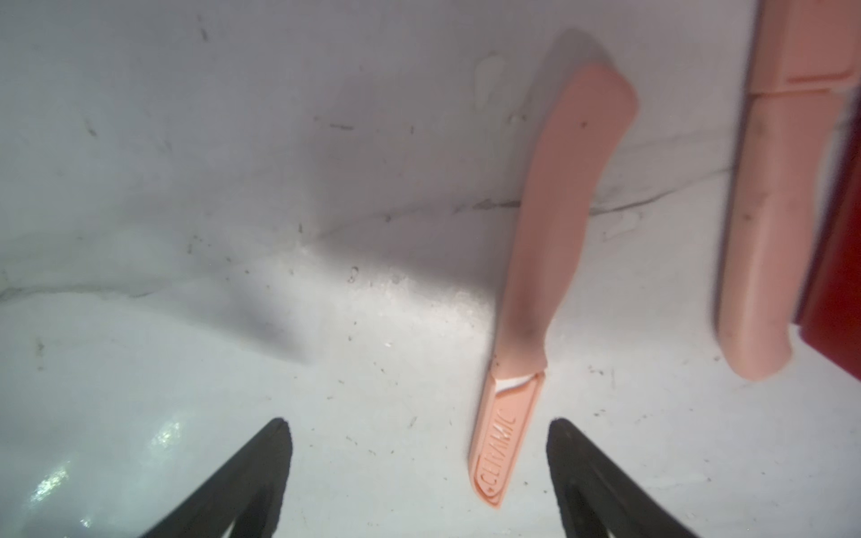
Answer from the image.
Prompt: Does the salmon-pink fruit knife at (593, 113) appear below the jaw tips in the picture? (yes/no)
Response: No.

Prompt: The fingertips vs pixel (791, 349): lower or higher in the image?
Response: Lower.

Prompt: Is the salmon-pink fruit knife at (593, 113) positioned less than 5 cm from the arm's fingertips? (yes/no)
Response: No.

